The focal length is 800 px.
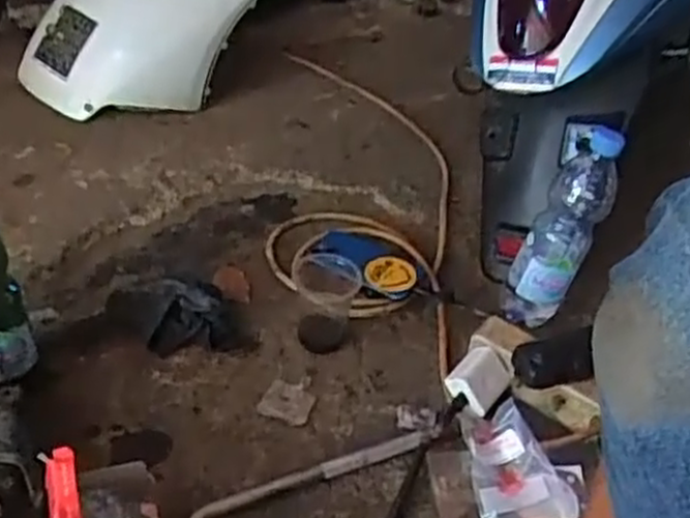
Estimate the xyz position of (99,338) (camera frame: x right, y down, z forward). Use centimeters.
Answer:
(-25.2, 8.1, 82.5)

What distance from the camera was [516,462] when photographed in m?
0.742

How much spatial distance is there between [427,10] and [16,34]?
0.746m

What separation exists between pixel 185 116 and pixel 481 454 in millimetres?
651

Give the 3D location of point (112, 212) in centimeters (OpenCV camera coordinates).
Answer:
(-28.6, -5.7, 98.7)

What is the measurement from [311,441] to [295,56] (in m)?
0.773

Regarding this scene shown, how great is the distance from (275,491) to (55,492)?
22.2 centimetres

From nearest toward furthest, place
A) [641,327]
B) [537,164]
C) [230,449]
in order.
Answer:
[641,327]
[230,449]
[537,164]

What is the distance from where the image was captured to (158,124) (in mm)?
1115

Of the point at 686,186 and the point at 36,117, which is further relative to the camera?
the point at 36,117

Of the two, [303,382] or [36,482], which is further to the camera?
[303,382]

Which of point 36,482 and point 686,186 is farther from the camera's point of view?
point 36,482

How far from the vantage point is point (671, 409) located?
10.09 inches

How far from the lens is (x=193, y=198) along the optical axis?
1025mm

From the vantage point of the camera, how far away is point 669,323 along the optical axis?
0.252 m

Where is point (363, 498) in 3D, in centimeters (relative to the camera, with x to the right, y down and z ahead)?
(1.7, 21.9, 73.4)

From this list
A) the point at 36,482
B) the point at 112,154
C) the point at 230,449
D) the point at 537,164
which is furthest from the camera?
the point at 112,154

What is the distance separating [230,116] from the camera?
116.0 cm

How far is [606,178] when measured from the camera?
837 mm

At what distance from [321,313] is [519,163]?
1.014 feet

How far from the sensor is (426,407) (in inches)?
31.70

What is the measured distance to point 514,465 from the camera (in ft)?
2.436

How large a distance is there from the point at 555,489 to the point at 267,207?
1.672ft
